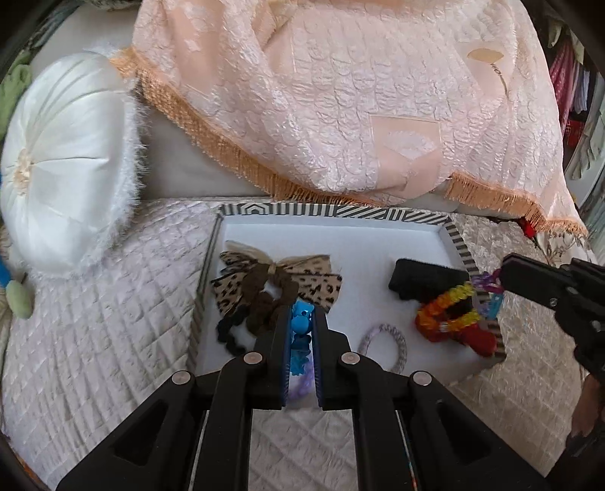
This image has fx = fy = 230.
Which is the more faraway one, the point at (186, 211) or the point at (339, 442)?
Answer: the point at (186, 211)
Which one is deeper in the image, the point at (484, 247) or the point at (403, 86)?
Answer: the point at (484, 247)
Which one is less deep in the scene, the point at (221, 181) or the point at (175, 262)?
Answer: the point at (175, 262)
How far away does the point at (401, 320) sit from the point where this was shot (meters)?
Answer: around 0.234 m
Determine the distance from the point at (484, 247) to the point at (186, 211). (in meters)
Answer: around 0.517 m
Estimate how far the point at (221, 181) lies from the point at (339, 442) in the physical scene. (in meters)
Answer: around 0.389 m
